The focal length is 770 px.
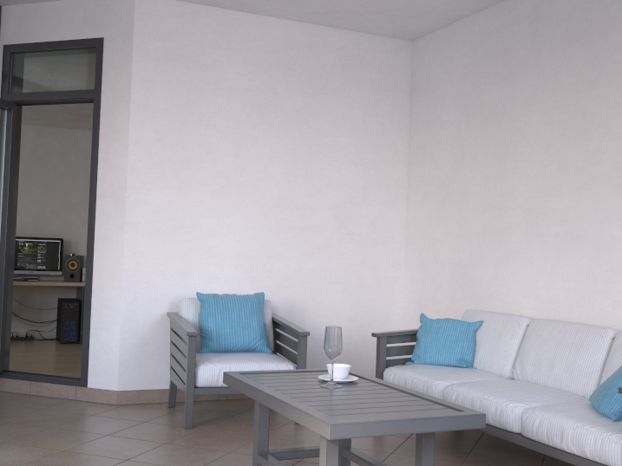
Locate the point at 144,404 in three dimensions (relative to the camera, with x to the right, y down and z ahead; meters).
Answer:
(-1.17, 1.21, 5.41)

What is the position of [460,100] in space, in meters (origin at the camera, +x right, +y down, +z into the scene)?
(1.11, -0.99, 5.72)

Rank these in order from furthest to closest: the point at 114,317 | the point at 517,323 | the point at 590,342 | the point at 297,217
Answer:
the point at 297,217 → the point at 114,317 → the point at 517,323 → the point at 590,342

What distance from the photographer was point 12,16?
19.1 ft

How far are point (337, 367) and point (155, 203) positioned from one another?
226 cm

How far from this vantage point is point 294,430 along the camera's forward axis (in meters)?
4.80

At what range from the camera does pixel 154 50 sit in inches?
216

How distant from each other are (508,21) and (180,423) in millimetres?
3455

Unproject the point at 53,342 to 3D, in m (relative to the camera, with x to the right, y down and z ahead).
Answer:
(-3.16, 1.34, 9.46)

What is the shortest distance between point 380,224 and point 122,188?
6.81 ft

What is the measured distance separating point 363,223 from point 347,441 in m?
2.49

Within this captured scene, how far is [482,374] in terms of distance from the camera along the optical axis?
465cm

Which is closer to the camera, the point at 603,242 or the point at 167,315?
the point at 603,242

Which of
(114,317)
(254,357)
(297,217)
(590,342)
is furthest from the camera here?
(297,217)

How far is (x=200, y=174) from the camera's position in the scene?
18.4 feet

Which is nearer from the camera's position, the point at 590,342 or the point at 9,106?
the point at 590,342

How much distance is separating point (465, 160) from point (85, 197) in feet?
19.5

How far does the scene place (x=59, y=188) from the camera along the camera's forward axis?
9.85 metres

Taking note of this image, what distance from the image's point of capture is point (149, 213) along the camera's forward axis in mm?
5466

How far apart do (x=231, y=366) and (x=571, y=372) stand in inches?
79.8

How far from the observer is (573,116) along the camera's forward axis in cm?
464

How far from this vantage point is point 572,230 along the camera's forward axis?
462 centimetres

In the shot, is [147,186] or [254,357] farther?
[147,186]
